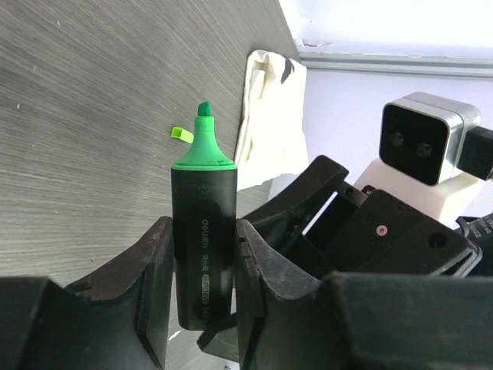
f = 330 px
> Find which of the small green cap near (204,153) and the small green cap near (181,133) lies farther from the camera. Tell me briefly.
The small green cap near (181,133) is further away.
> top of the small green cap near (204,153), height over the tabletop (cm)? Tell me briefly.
It reaches 15.3cm.
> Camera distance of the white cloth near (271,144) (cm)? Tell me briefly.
I'd say 59.3cm.
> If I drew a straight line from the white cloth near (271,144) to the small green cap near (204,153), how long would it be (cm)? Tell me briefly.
47.9cm
